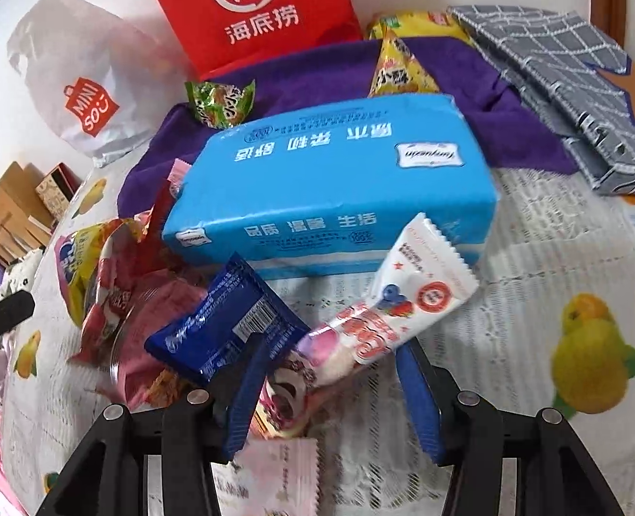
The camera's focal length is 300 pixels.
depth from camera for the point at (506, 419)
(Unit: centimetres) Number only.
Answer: 5.9
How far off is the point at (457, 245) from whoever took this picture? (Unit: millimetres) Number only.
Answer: 122
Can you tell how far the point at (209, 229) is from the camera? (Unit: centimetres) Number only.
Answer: 12.8
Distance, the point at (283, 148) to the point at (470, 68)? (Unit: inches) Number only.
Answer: 8.3
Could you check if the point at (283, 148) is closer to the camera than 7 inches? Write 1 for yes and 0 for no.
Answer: 1
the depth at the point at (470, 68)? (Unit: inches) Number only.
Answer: 8.1
